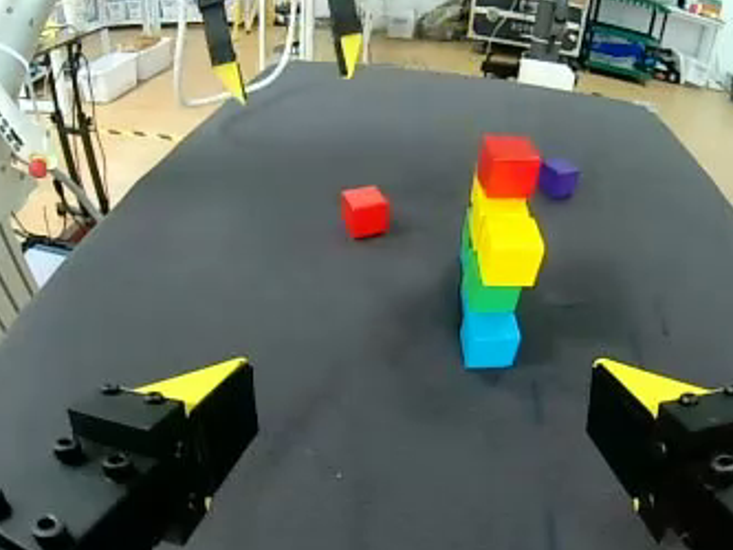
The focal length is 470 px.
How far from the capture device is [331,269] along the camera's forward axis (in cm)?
35.9

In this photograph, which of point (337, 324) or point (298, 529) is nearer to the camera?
point (298, 529)

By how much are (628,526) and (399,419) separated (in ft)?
0.477

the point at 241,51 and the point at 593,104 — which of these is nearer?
the point at 593,104

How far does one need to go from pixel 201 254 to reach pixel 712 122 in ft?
12.179

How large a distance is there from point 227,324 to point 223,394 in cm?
22.8

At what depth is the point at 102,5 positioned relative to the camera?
12.358ft

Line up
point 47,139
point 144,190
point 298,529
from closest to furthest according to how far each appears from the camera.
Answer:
point 298,529 → point 144,190 → point 47,139

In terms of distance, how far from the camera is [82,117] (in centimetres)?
128.4

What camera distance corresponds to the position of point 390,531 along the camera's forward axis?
0.689 ft

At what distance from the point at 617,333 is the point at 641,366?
0.034m

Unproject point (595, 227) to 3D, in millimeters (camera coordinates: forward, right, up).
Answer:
(404, 216, 41)

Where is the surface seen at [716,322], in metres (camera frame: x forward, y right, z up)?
(0.304, 0.282, -0.051)

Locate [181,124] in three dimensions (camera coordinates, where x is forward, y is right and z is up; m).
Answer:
(2.282, -1.021, 0.766)

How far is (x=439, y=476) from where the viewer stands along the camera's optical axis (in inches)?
9.19

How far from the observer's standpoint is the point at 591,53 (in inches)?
131.78

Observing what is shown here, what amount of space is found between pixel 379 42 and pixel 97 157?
264.5 cm

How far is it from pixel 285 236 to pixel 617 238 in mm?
302

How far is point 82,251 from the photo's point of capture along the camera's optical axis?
1.183ft

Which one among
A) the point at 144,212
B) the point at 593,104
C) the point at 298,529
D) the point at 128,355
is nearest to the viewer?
the point at 298,529

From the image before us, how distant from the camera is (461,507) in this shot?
21.9 cm

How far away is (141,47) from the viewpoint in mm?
2812

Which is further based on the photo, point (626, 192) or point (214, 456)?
point (626, 192)
